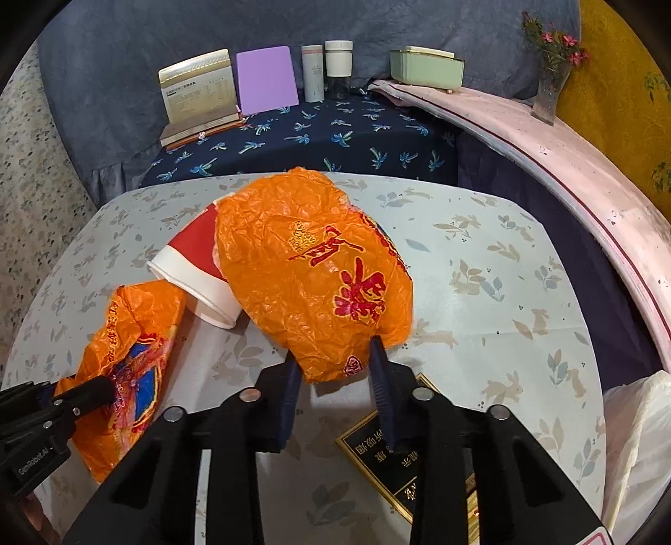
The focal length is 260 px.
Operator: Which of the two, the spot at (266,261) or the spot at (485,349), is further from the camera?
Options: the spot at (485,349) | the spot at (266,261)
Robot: the spot at (485,349)
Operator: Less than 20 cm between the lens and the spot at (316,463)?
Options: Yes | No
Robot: Yes
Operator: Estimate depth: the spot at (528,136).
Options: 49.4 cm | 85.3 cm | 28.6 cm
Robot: 28.6 cm
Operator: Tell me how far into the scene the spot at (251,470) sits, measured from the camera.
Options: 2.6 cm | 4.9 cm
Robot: 4.9 cm
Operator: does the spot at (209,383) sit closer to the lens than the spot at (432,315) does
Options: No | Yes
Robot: Yes
